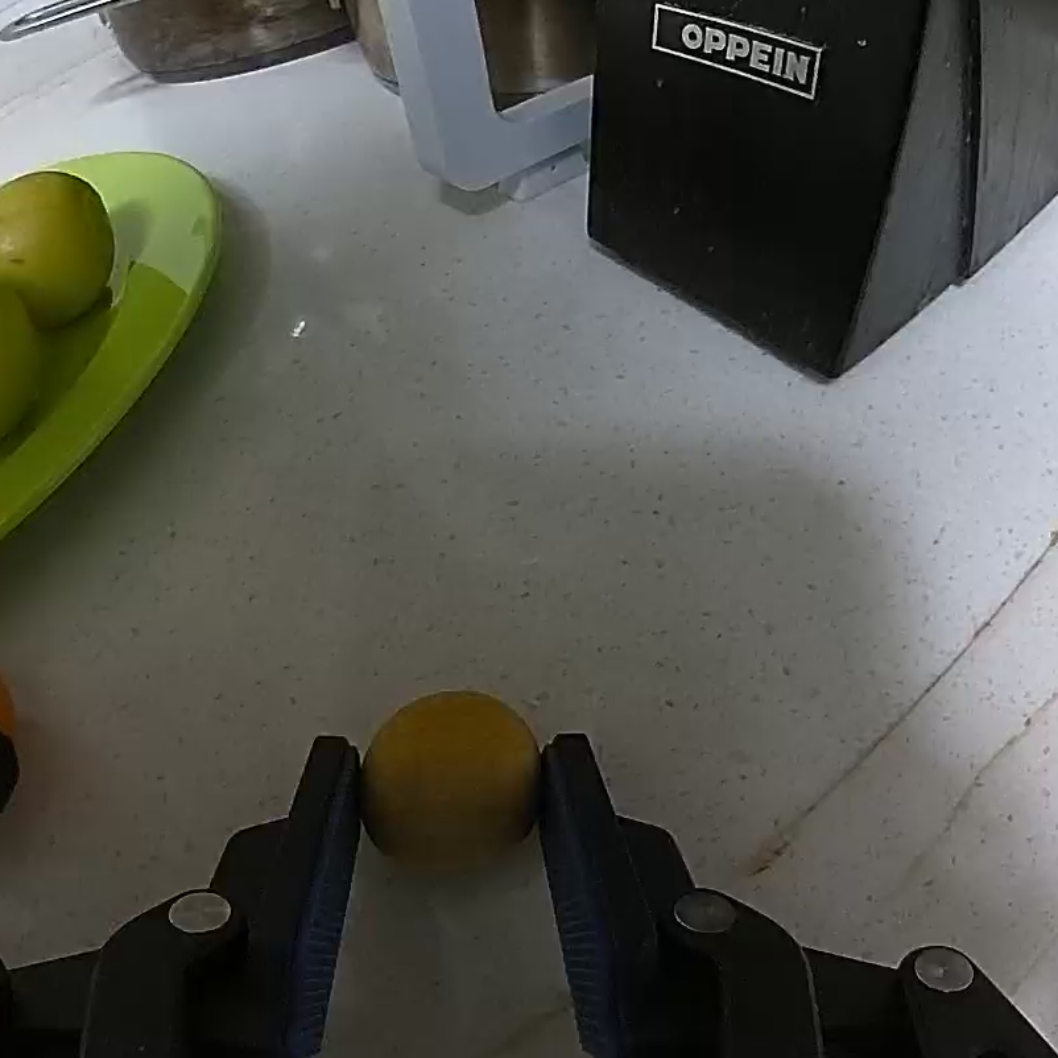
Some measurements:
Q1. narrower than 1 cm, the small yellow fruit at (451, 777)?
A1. nope

